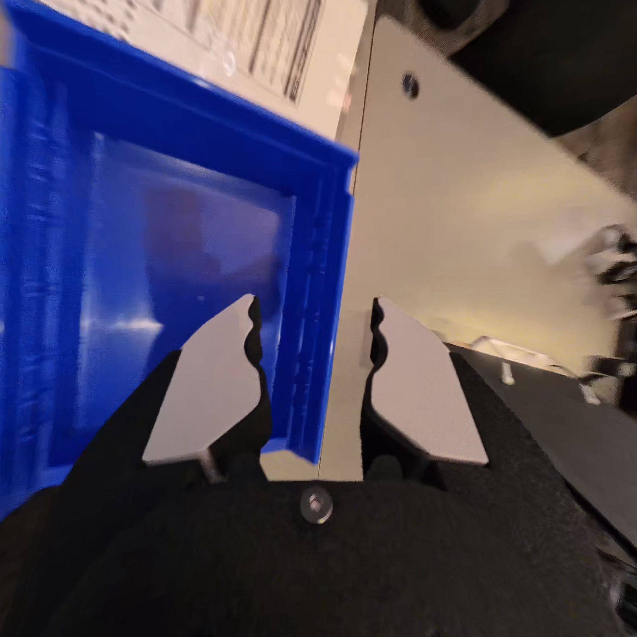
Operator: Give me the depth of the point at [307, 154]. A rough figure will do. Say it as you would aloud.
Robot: twenty-three centimetres
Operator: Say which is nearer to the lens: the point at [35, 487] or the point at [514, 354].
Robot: the point at [35, 487]
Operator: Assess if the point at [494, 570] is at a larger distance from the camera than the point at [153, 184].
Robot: nope
